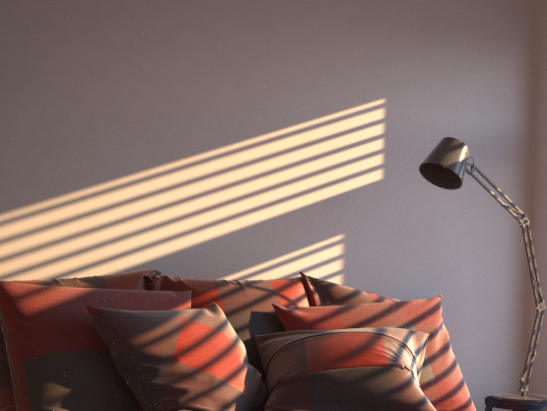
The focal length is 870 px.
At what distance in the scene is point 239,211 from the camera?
386 centimetres

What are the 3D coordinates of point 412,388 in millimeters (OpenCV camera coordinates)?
(461, 606, 2833)

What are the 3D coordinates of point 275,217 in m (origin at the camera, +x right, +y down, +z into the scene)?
(0.01, 0.05, 3.91)

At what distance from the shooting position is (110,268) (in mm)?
3638

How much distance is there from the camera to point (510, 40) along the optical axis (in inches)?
175

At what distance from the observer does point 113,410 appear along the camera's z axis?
281cm

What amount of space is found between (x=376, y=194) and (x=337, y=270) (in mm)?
412

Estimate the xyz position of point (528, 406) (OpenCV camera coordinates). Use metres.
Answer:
(1.12, 0.87, 3.68)

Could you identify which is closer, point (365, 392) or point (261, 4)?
point (365, 392)

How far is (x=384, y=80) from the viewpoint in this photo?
4.17m

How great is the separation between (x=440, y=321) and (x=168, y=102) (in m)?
1.45

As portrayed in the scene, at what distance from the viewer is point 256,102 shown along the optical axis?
12.9ft

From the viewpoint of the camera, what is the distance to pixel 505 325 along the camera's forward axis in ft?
14.2

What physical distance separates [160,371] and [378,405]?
717 millimetres

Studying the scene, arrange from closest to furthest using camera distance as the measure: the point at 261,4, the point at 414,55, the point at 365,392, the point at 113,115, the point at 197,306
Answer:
1. the point at 365,392
2. the point at 197,306
3. the point at 113,115
4. the point at 261,4
5. the point at 414,55

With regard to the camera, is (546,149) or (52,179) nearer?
(52,179)

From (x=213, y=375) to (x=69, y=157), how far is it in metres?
1.23

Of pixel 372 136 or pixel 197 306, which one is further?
pixel 372 136

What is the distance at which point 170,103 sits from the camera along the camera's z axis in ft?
12.4

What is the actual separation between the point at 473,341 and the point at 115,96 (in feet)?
6.70

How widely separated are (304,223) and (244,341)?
812mm

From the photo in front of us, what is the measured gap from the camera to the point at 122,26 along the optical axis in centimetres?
374

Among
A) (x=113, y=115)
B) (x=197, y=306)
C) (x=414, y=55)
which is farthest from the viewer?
(x=414, y=55)
